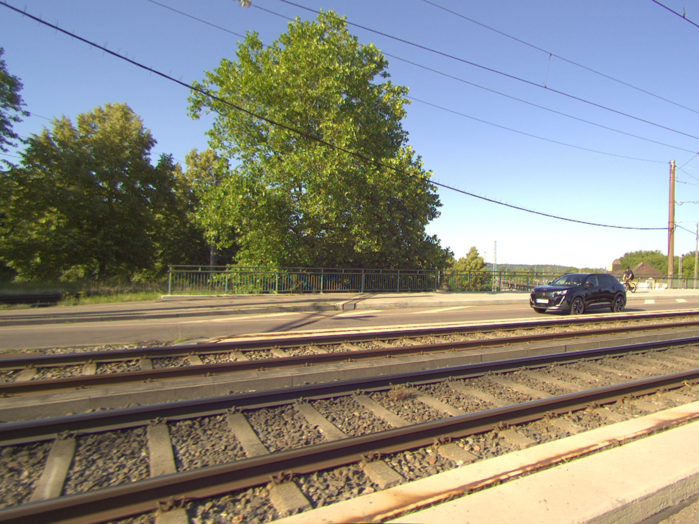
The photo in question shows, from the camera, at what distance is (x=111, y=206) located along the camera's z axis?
30.0 m

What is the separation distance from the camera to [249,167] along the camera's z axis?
762 inches

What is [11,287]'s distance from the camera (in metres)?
22.4

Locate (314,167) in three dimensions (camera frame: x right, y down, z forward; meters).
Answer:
(-1.54, -4.07, 19.44)

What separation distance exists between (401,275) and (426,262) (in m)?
2.11

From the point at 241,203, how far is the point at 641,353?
50.4 ft

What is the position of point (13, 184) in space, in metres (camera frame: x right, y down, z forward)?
(-20.77, -4.57, 28.09)

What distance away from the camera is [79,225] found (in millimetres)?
28808

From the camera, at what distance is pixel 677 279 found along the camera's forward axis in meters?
37.1

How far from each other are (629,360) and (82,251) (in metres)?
30.4

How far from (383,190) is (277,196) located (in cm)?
490

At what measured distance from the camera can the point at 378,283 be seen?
81.0 ft

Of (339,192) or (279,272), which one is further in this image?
(279,272)

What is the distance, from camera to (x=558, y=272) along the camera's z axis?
97.5ft

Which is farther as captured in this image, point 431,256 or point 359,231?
point 431,256

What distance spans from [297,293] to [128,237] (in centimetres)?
1646

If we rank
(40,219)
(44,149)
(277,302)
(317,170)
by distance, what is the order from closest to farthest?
(277,302) < (317,170) < (44,149) < (40,219)

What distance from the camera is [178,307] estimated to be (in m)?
14.3

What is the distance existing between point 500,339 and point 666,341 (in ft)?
10.4

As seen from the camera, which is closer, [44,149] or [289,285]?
[289,285]

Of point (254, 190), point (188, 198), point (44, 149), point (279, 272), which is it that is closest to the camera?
point (254, 190)

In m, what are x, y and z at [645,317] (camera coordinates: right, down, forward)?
(8.86, 1.59, 12.33)

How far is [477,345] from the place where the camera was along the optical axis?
681 centimetres
